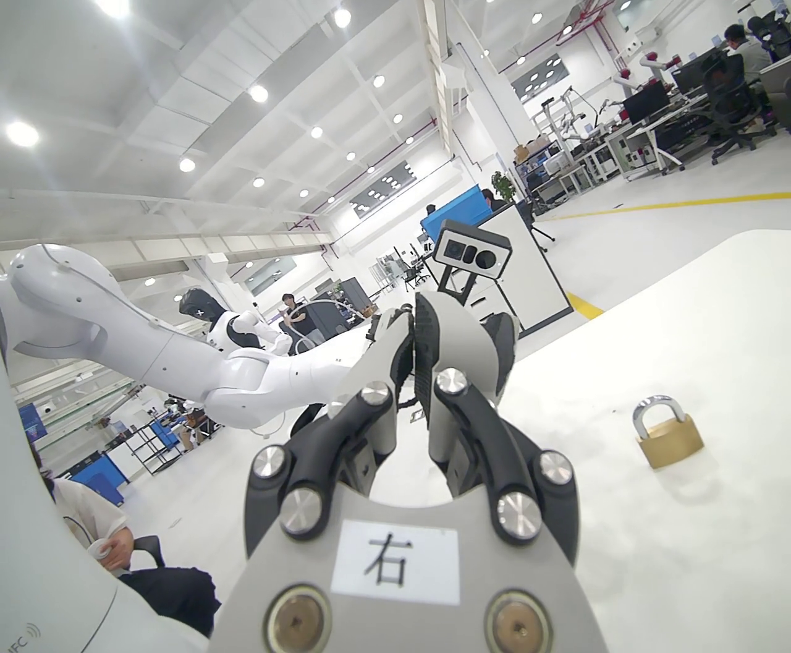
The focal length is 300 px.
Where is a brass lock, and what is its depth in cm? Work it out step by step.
Pixel: (666, 435)
Edges: (637, 442), (690, 415)
Size in pixels = √((690 - 637)² + (442 - 415)²) = 59 px
Actual size ≈ 4.5 cm
Distance from the camera = focal length × actual size / size in pixels = 300 × 4.5 / 59 = 22.9 cm
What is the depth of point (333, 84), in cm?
379.5
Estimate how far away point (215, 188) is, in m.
4.219
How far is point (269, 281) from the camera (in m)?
5.657
